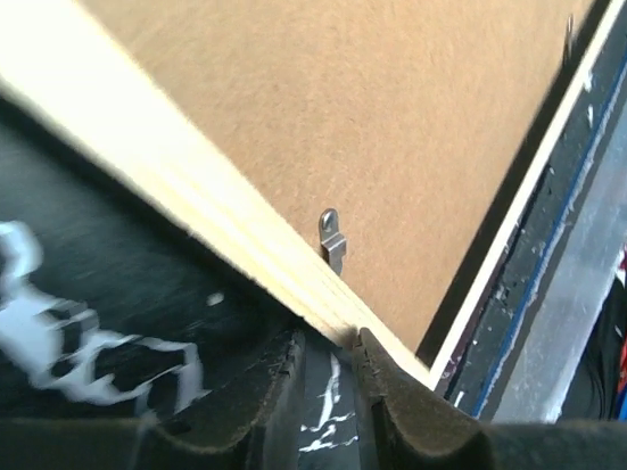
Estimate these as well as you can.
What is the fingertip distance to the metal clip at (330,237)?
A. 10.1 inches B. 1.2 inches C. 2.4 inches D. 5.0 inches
B
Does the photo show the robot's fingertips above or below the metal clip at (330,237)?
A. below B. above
A
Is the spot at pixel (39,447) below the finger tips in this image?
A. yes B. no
A
